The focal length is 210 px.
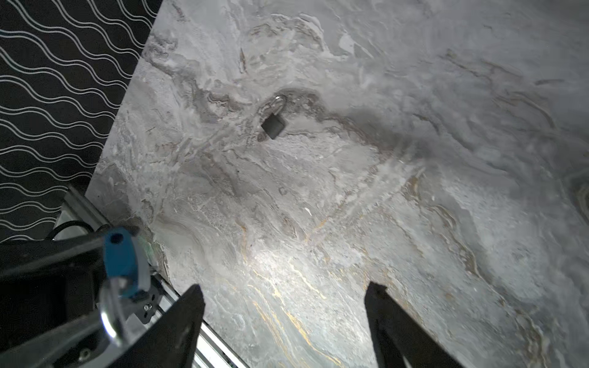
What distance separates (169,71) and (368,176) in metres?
0.456

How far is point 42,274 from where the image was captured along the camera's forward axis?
14.5cm

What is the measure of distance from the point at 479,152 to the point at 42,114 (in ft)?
2.564

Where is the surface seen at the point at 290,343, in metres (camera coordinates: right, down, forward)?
(0.010, 0.223, 0.296)

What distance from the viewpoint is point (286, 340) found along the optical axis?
299mm

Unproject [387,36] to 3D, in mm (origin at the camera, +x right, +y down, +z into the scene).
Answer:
(148, -190, 295)

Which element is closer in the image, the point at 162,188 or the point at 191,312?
the point at 191,312

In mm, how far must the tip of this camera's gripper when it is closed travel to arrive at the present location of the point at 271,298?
250

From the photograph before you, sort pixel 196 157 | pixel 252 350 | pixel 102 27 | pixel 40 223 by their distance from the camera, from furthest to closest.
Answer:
pixel 40 223 → pixel 102 27 → pixel 196 157 → pixel 252 350

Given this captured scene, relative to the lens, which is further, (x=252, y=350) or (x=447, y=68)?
(x=252, y=350)

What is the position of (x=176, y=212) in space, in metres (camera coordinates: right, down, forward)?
(-0.208, 0.060, 0.399)

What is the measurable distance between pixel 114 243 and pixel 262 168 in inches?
9.24

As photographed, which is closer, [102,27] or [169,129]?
[169,129]

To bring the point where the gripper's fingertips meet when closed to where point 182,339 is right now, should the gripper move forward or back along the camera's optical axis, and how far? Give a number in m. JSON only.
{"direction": "back", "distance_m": 0.017}

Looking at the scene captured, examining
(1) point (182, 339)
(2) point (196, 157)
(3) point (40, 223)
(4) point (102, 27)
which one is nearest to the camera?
(1) point (182, 339)

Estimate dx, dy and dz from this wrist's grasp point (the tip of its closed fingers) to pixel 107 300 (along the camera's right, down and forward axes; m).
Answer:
(-0.097, 0.013, 0.021)

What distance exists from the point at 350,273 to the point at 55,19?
695 millimetres

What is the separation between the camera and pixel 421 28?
28.0 centimetres

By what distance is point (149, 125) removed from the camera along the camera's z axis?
0.453m

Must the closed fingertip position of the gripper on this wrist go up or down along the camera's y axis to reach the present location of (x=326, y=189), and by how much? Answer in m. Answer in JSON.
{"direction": "up", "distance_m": 0.035}

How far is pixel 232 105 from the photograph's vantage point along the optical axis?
1.244 feet

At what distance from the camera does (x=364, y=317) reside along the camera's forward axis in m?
0.267

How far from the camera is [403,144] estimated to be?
27.3 centimetres

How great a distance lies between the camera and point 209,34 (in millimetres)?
418

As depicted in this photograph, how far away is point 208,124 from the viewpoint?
395mm

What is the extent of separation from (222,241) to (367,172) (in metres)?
0.257

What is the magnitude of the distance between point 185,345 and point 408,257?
264 millimetres
